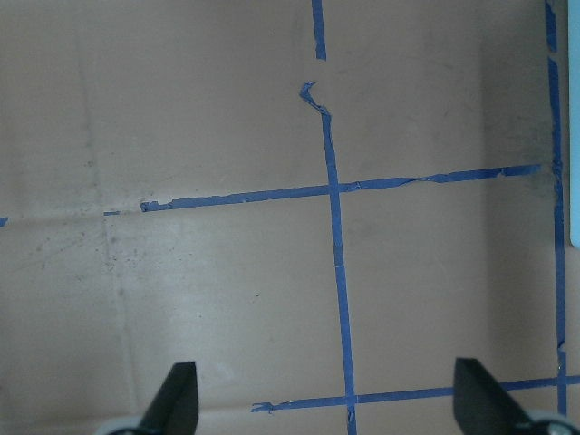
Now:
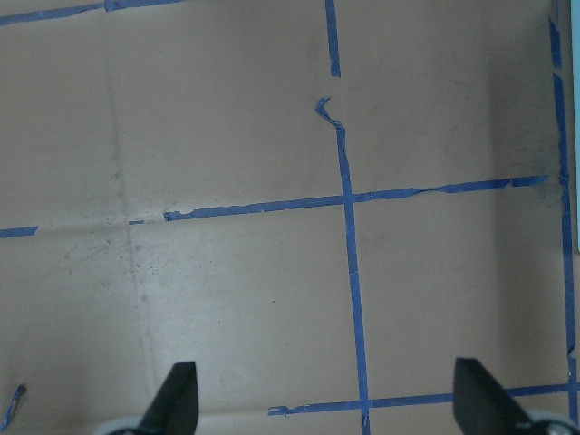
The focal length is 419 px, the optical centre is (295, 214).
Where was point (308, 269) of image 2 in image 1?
[292, 262]
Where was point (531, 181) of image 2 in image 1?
[523, 171]
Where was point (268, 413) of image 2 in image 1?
[252, 410]
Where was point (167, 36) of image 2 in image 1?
[141, 15]
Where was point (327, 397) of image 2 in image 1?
[312, 393]
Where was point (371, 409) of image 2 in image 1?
[356, 404]
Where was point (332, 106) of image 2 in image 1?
[317, 91]
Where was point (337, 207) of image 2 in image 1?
[322, 197]
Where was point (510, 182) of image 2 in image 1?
[502, 171]
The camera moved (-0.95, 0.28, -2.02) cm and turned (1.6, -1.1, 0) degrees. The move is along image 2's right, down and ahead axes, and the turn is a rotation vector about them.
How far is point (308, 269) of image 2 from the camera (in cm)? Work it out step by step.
Match in image 1: (292, 262)
Lens distortion: small
Without the rotation = (292, 262) rotated by (-1.6, 1.1, 0) degrees = (300, 274)
Disparity in x = 300 - 308 = -8 px, too small to triangulate
Depth ≈ 48.0 cm
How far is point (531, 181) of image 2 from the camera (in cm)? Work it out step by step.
Match in image 1: (523, 171)
Lens distortion: small
Without the rotation = (523, 171) rotated by (-1.6, 1.1, 0) degrees = (533, 182)
Disparity in x = 533 - 531 = 2 px, too small to triangulate
Depth ≈ 46.2 cm
